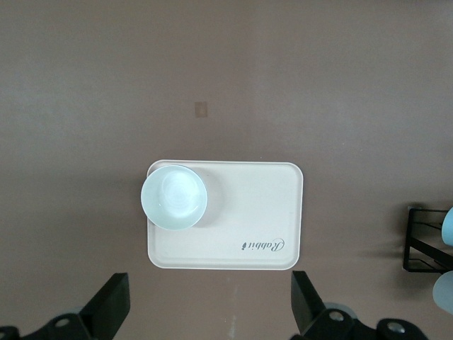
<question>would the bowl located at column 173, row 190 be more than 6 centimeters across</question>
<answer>Yep</answer>
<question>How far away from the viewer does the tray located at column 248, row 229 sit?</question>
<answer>55.6 centimeters</answer>
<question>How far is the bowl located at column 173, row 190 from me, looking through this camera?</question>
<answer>53.2 centimeters</answer>
